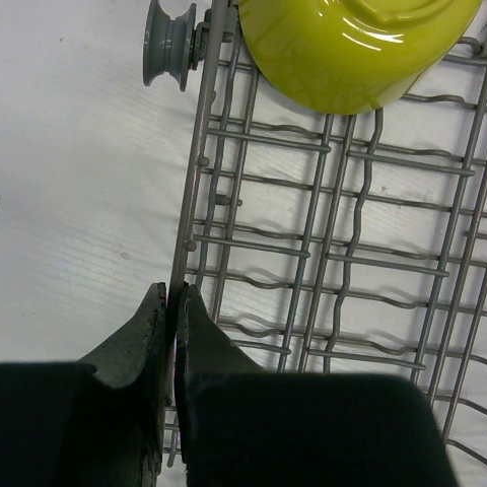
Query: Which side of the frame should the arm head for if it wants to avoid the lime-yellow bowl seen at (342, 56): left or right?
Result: left
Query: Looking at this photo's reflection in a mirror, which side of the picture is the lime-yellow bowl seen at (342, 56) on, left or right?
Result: left
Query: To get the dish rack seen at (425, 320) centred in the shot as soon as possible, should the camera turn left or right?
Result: right
